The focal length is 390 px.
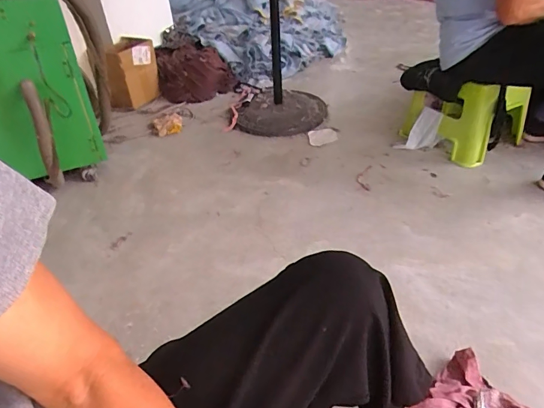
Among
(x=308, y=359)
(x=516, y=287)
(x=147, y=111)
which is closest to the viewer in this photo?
(x=308, y=359)

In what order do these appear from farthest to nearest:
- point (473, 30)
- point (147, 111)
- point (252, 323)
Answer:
point (147, 111) → point (473, 30) → point (252, 323)

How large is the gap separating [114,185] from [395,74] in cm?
132.3

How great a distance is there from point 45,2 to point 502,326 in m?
1.33

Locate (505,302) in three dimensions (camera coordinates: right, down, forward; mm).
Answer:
(507, 212, 845)

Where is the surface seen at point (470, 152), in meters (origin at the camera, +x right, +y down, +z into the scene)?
(0.632, -0.165, 1.244)

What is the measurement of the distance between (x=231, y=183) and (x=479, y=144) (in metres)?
0.79

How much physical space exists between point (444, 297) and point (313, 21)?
170.3 cm

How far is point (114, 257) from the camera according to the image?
1.02 m

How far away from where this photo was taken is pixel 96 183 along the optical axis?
1.30 metres

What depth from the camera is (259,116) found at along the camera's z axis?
1.55 metres

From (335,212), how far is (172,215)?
0.48 meters

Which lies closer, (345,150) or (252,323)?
(252,323)

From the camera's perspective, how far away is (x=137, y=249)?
1043 mm

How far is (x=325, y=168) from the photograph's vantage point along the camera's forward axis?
129.8cm

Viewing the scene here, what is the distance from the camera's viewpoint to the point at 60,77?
43.81 inches

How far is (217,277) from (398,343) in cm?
52.6

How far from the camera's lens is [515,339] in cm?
77.3

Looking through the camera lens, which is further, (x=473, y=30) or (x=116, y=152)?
(x=116, y=152)

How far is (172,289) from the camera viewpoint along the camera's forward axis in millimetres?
919

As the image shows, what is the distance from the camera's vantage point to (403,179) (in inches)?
48.23

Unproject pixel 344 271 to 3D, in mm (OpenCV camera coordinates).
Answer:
(73, 68, 395)
